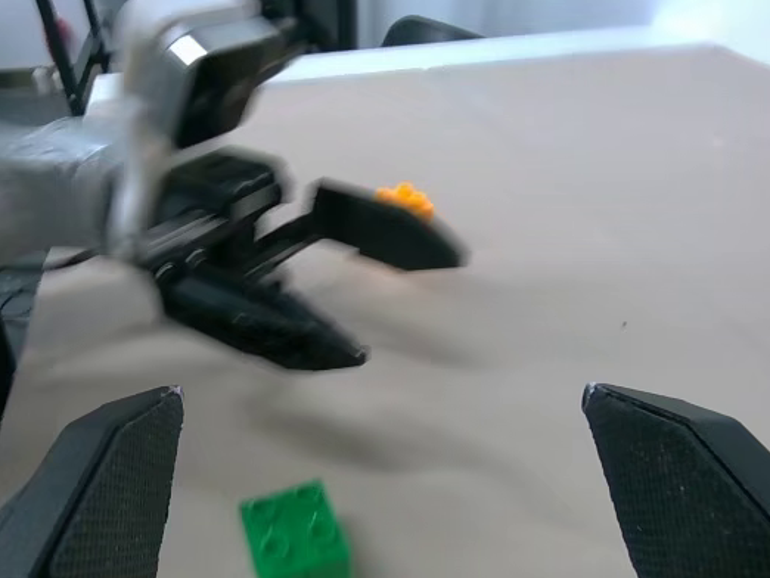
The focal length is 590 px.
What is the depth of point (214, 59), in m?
0.20
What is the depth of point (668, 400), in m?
0.09
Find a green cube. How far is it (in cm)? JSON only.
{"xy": [295, 535], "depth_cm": 18.7}
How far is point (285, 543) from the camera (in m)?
0.18
